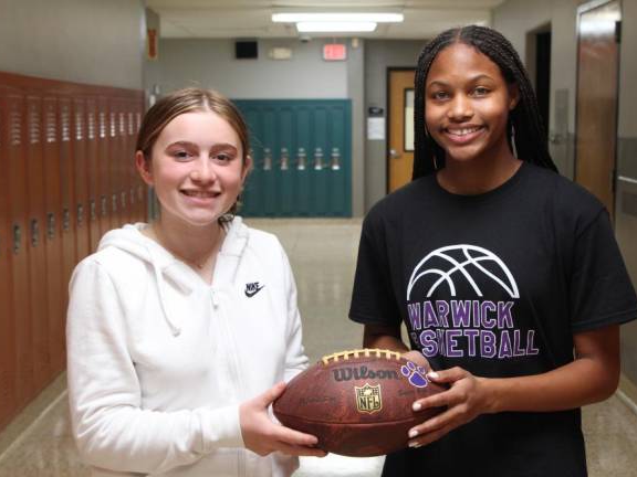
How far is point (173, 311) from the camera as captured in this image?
5.18 feet

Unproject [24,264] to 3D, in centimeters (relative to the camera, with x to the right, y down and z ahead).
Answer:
(-153, 14, 472)

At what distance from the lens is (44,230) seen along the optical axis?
5.11 m

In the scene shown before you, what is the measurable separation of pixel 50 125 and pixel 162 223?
12.4 feet

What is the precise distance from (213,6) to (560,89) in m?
4.19

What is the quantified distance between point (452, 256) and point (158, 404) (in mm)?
580

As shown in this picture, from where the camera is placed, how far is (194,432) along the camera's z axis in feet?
4.92

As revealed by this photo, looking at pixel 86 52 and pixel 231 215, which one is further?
pixel 86 52

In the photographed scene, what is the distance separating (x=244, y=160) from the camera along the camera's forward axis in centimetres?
173

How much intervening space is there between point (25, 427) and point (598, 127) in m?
3.99

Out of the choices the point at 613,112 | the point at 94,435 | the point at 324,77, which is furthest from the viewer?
the point at 324,77

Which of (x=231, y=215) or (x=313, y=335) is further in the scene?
(x=313, y=335)

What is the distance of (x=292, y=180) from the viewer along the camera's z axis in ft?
44.5

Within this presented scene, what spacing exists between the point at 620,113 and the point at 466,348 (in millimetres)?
4186

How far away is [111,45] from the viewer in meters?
7.29

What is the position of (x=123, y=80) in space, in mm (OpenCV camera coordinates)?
(-1681, -1367, 7810)

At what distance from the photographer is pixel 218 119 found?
164 centimetres

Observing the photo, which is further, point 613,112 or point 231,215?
point 613,112

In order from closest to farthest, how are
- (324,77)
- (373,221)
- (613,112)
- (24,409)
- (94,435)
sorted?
(94,435) → (373,221) → (24,409) → (613,112) → (324,77)

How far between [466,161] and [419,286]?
9.7 inches

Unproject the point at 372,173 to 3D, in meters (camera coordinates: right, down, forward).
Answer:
(0.83, -1.00, 13.97)

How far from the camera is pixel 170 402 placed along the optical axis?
154cm

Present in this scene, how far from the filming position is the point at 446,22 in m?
11.5
